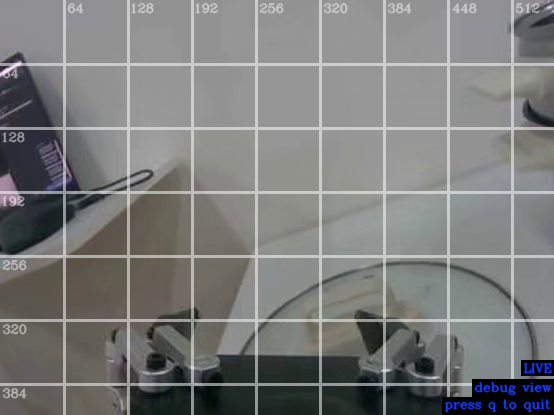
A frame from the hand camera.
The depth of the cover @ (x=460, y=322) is 37 cm.
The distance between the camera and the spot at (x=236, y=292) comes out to 79 cm.
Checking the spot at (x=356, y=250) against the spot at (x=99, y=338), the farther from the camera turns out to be the spot at (x=99, y=338).
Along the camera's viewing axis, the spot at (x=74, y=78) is 67 cm out.
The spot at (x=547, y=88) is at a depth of 29 cm.
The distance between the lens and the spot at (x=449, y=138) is 63 cm.
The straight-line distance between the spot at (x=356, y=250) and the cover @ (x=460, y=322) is 21 cm.
